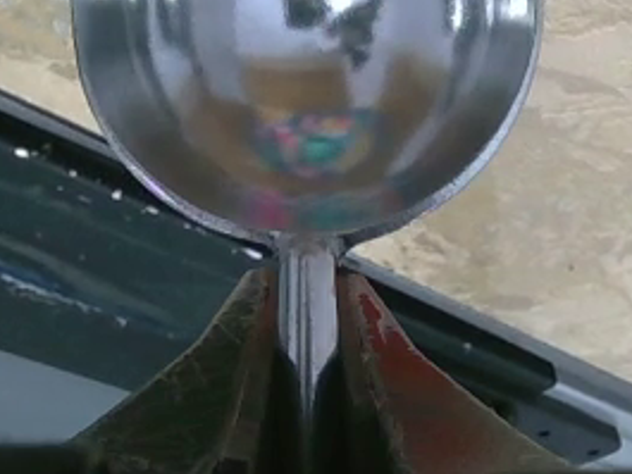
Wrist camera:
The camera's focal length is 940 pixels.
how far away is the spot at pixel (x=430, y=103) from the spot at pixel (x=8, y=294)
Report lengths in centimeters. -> 26
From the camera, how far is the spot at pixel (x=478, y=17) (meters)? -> 0.12
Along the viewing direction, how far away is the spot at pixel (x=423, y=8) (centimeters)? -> 11
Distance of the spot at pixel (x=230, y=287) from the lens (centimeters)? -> 35
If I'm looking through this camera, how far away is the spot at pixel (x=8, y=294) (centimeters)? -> 34
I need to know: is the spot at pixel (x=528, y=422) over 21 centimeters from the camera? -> Yes
